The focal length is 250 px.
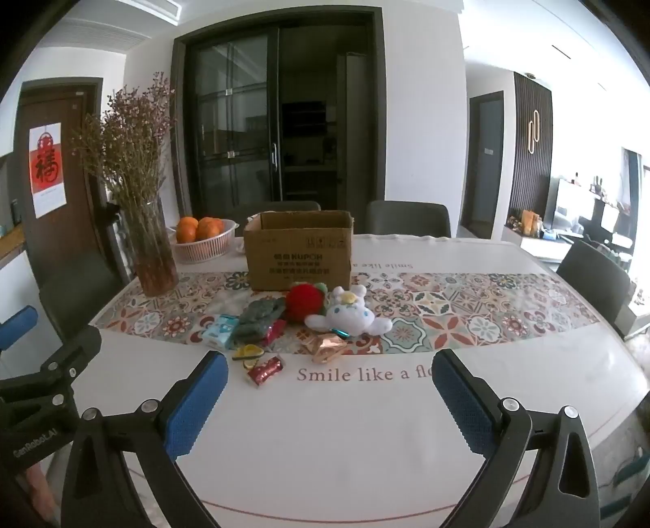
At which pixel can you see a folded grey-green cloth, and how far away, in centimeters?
(258, 321), 40.8 centimeters

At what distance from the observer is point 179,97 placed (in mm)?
1267

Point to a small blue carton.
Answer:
[222,331]

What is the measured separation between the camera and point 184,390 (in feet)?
0.240

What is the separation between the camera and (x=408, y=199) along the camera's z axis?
162.2 centimetres

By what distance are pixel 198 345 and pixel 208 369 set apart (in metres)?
0.386

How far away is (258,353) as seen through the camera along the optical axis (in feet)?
1.210

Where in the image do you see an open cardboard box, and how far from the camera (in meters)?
[299,254], 0.523 meters

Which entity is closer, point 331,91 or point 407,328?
point 407,328

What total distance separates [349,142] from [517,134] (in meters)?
2.074

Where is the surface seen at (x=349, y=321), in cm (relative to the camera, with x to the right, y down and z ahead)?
(3.4, 7.0, 41.5)

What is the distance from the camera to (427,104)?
1.282 m

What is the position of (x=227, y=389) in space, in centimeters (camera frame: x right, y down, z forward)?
(-15.3, 16.7, 33.2)

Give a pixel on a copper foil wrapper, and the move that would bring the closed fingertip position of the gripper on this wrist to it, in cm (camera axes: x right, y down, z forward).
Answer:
(329, 345), offset (0.1, 6.5, 24.7)

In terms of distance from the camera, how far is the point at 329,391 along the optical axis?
13.31 inches

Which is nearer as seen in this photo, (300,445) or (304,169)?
(300,445)

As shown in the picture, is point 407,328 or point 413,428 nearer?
point 413,428

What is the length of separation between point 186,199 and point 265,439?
1951mm

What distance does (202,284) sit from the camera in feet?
2.003

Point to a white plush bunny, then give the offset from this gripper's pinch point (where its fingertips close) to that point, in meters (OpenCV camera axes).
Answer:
[349, 319], offset (0.035, 0.030, 0.286)

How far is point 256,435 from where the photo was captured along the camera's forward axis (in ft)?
0.887

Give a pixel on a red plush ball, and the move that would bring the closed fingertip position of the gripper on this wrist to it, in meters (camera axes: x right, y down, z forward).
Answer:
(304, 303), offset (-0.045, 0.005, 0.315)

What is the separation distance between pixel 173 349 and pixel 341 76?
1.959 meters
